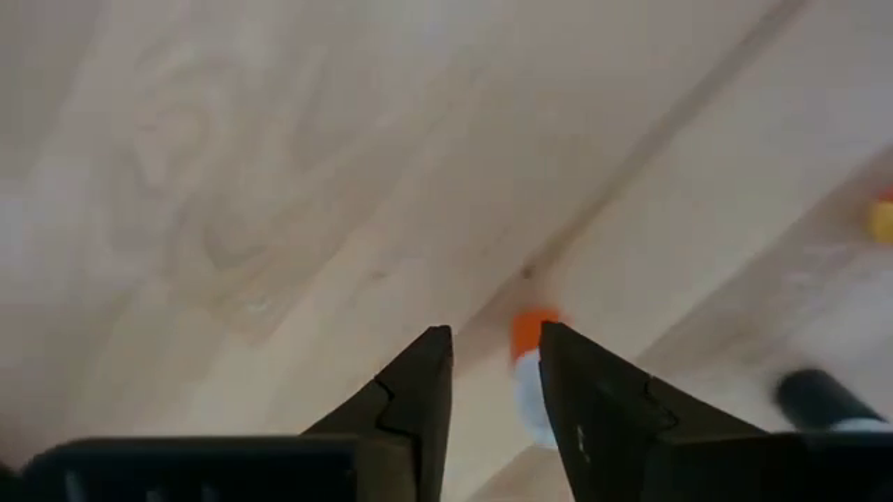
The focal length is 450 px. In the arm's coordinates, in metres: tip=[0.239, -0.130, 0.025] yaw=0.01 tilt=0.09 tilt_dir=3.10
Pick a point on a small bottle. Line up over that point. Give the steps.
Small bottle: pixel (528, 321)
Where the gripper would land: (493, 277)
Offset right in the image ≈ 0.012 m
Offset up in the image ≈ -0.015 m
Image right, in the arm's axes = (cos(yaw), sin(yaw)) = (cos(0.01), sin(0.01)) = (1.000, 0.010)
Image up, in the arm's axes = (-sin(yaw), cos(yaw)) = (-0.010, 1.000)
Move = offset right · image right + offset up · image up = 0.012 · (1.000, 0.010) + (-0.015) · (-0.010, 1.000) = (0.012, -0.015) m
Target = tip + move = (0.239, -0.130) + (0.012, -0.015) = (0.251, -0.145) m
Length of the move = √(0.012² + (-0.015)²) = 0.019 m
Lined up to begin with (within 0.02 m)? 0.019 < 0.02, so yes
